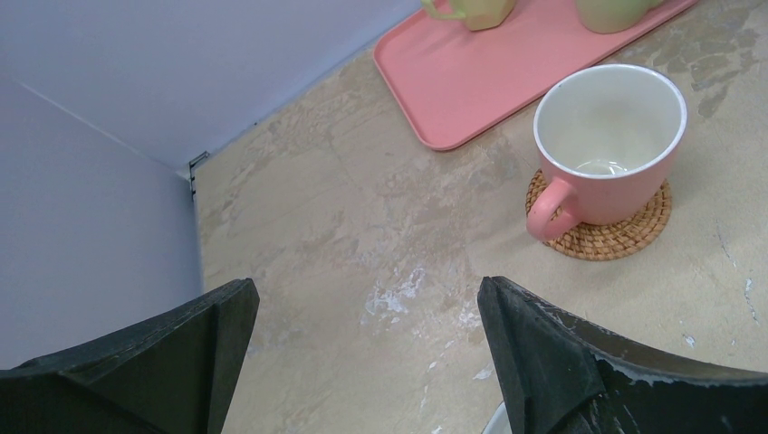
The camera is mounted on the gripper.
Input: In a per-half count of items, which half's total, right or left, does the pale yellow cup at x=603, y=20 add to?
Output: Right.
Input: Suppose the picture is shown in a mirror. Does the pink cup at x=611, y=113 then appear on the right?
Output: No.
Input: A person stands in front of the camera, facing it. Which of their hands, right or left, is farther from the woven coaster at x=593, y=243?
Output: Right.
